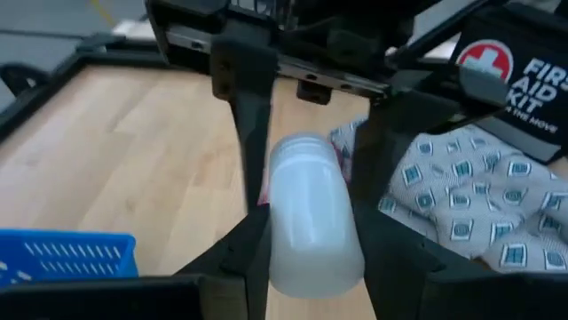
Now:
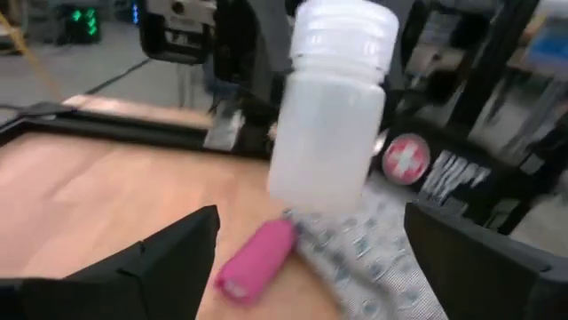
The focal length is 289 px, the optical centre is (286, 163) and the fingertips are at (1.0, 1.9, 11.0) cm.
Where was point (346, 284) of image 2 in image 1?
[392, 212]
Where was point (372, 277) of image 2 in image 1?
[420, 209]
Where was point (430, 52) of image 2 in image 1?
out of view
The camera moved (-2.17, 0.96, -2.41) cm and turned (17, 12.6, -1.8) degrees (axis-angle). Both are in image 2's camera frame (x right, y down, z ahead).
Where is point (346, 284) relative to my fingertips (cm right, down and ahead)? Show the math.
In image 1: (392, 212)
Lens distortion: small
With the camera's turn undone = (392, 212) rotated by (-17, -12.6, 1.8) degrees = (328, 305)
Shift in y = 305 − 284 = 21 px
Pixels from centre = 305 − 163 = 142 px
Depth = (focal length × move down − pixels from centre × move ahead) ÷ shift = (289 × 0.96 − 142 × (-2.41)) ÷ 21 = (277.44 − (-342.22)) ÷ 21 = 619.66 ÷ 21 = 29.5 cm
Right of the camera = (x − centre x) × depth ÷ focal length = (346 − 286) × 29.5 ÷ 289 = 6.1 cm
Down from the camera = (y − centre y) × depth ÷ focal length = (284 − 163) × 29.5 ÷ 289 = 12.4 cm
Offset = (right, down, depth) − fingertips = (6.1, 12.4, 29.5) − (1.0, 1.9, 11.0) = (5.1, 10.5, 18.5) cm
Between the fingers? no
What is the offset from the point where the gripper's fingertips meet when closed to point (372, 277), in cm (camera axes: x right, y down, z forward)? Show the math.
In image 1: (420, 209)
Lens distortion: small, but there's too little parallax to triangulate reliably
Depth ≈ 27.6 cm
Right of the camera = (x − centre x) × depth ÷ focal length = (372 − 286) × 27.6 ÷ 289 = 8.2 cm
Down from the camera = (y − centre y) × depth ÷ focal length = (277 − 163) × 27.6 ÷ 289 = 10.9 cm
Offset = (right, down, depth) − fingertips = (8.2, 10.9, 27.6) − (1.0, 1.9, 11.0) = (7.2, 9.0, 16.6) cm
Between the fingers? no
